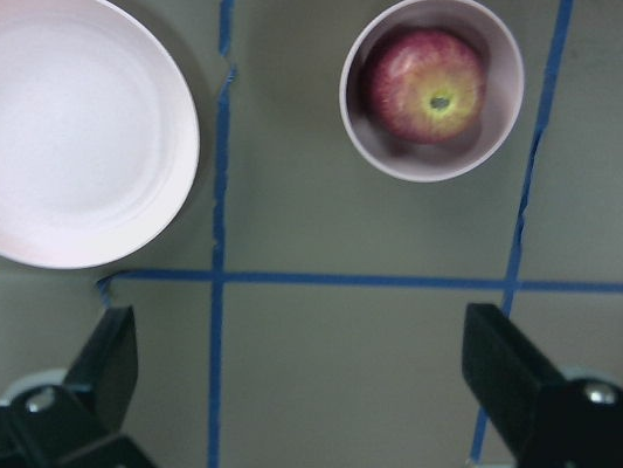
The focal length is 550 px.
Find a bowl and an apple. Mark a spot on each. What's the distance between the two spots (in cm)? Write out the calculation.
Bowl: at (455, 14), depth ≈ 35.8 cm
Apple: at (424, 82), depth ≈ 33.5 cm
Offset in the image plane ≈ 5.6 cm
Depth offset = 35.8 − 33.5 = 2.3 cm
Total distance = √(offset in the image plane² + depth offset²) = √(5.6² + 2.3²) = 6.1 cm
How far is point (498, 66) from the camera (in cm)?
36.7
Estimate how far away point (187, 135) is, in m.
0.38
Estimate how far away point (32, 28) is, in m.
0.37
